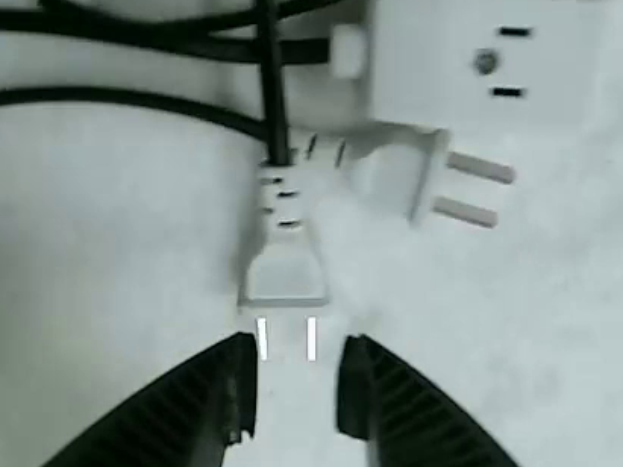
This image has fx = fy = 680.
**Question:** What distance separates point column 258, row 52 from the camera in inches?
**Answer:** 5.8 inches.

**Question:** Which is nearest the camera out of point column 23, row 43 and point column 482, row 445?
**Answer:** Point column 482, row 445.

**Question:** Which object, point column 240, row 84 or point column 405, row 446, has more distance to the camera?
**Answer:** Point column 240, row 84.

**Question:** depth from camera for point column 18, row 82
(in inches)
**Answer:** 6.3 inches.

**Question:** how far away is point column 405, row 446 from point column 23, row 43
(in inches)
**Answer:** 4.8 inches.

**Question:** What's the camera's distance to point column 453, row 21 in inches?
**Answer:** 5.6 inches.

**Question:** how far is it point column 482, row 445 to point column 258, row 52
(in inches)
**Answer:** 3.6 inches.

